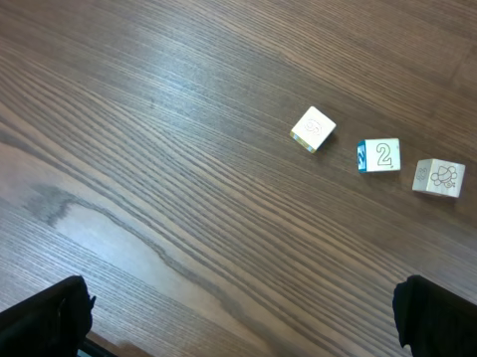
Question: To bring the plain cube located at <438, 180> within the gripper's grasp, should the gripper travel toward the camera image's left side?
Answer: no

Question: Moving the plain cube located at <438, 180> which way, right or left, would make it less off-centre in the picture?
Answer: left

